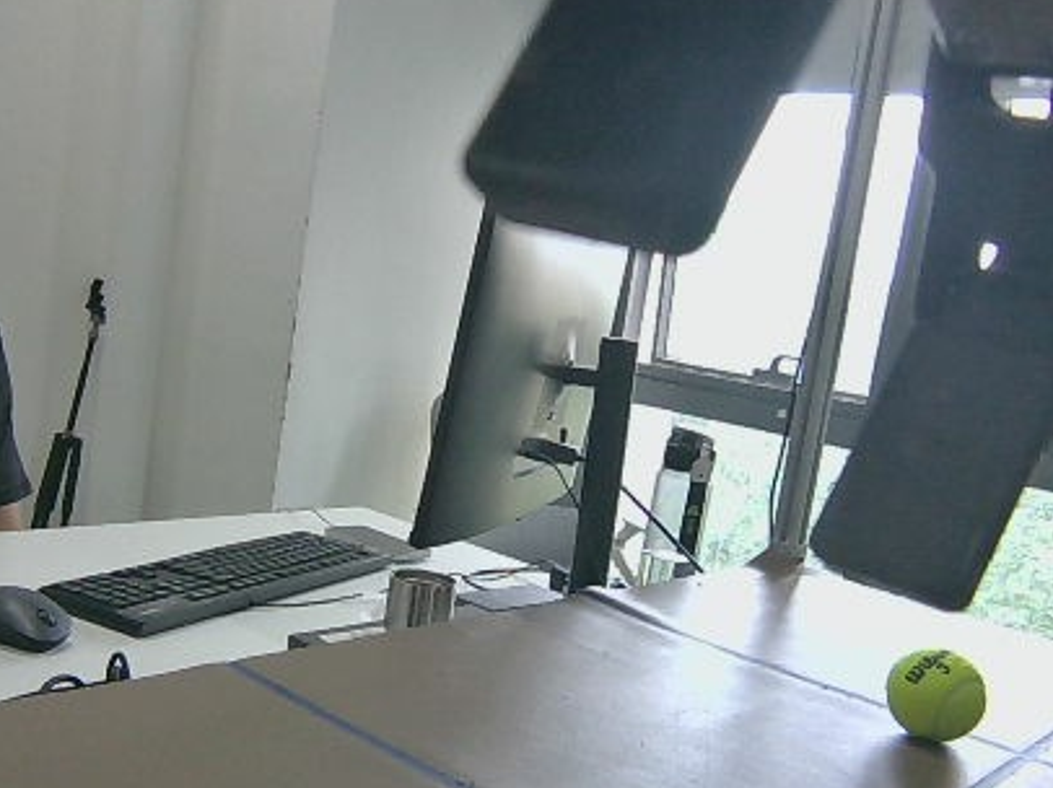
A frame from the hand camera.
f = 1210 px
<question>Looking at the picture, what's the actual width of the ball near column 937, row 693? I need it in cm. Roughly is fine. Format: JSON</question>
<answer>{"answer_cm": 6}</answer>
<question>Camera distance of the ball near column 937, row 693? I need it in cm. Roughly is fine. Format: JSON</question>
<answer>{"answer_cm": 83}</answer>
